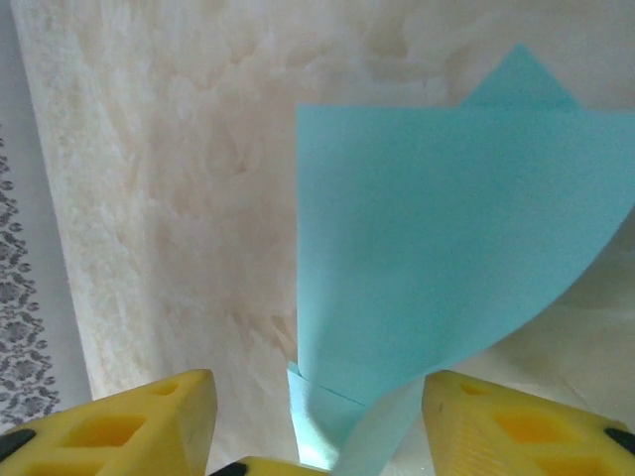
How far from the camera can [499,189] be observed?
0.292ft

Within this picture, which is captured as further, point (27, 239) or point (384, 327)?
point (27, 239)

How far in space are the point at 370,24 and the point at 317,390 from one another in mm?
133

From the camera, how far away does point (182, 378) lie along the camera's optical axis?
0.278 feet

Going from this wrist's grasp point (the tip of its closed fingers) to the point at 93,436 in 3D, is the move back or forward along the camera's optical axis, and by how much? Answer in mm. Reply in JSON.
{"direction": "back", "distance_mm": 24}

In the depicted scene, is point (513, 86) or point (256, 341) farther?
point (256, 341)

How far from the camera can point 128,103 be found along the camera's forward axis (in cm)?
25.6

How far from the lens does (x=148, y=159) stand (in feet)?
0.815

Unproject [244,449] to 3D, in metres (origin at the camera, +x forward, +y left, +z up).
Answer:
(0.222, 0.042, -0.119)

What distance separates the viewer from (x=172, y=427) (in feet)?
0.222

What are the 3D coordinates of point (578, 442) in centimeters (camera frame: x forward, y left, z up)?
(6.0, -4.1, -3.1)

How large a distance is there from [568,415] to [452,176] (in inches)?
2.21

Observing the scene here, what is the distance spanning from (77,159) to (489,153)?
1.337 ft

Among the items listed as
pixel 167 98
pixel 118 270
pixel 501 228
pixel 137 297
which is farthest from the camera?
pixel 118 270

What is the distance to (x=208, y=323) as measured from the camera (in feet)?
0.742

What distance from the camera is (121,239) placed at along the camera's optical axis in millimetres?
323

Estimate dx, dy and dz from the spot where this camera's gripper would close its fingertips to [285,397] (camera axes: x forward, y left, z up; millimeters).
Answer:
(86, 16, -36)

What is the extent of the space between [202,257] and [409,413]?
13.8 centimetres

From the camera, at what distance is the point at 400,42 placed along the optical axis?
104 mm

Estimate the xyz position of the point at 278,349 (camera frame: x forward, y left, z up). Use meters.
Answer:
(0.176, 0.018, -0.048)

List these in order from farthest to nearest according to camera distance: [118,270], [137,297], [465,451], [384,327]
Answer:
[118,270]
[137,297]
[384,327]
[465,451]

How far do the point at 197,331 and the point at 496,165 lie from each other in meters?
0.203

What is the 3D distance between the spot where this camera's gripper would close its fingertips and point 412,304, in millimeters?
38

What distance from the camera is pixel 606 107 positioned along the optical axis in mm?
75

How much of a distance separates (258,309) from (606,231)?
0.140 metres

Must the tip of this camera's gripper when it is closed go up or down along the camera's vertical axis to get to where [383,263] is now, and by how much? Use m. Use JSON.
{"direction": "up", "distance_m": 0.029}

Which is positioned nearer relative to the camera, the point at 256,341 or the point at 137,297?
the point at 256,341
